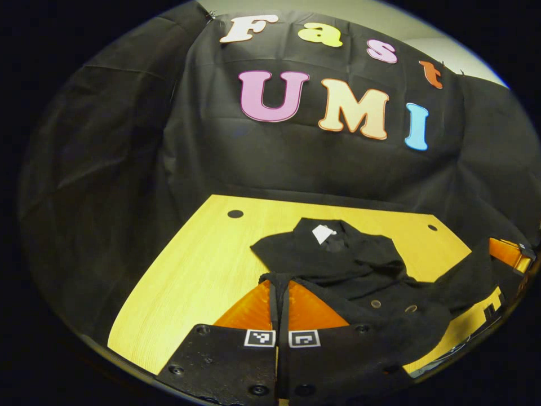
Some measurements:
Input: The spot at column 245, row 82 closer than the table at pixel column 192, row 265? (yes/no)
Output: No
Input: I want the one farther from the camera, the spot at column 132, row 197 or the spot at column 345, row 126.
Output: The spot at column 345, row 126
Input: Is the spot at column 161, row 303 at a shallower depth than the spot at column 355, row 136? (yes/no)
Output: Yes
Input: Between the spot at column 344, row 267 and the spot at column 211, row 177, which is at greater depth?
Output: The spot at column 211, row 177
